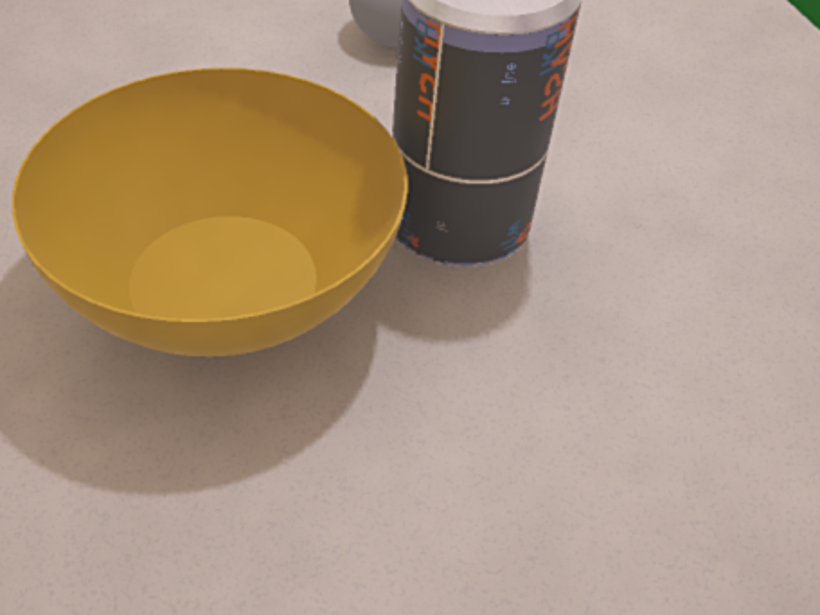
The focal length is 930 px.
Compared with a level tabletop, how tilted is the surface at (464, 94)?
90 degrees
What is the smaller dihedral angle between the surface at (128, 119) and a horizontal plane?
71 degrees
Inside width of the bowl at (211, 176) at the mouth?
15 centimeters
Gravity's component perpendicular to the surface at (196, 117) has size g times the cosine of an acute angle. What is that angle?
65 degrees
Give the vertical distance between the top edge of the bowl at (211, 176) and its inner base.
6 centimeters
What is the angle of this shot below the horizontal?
47 degrees
